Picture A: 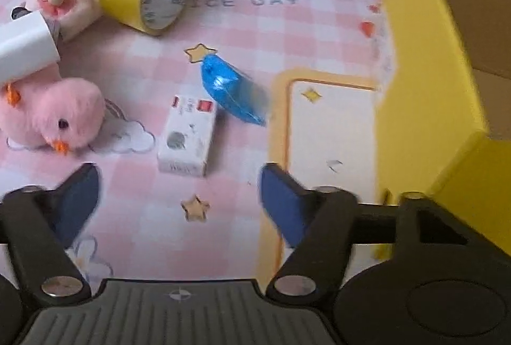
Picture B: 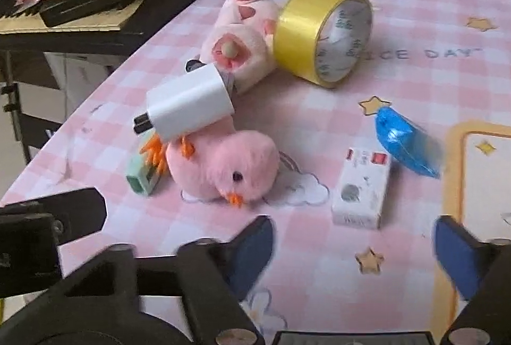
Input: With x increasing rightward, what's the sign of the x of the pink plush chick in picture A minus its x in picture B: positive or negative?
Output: Negative
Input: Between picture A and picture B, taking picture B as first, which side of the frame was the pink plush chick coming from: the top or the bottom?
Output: The bottom
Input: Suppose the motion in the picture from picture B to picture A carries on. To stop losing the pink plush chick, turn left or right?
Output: Left
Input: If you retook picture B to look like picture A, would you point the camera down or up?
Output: Down
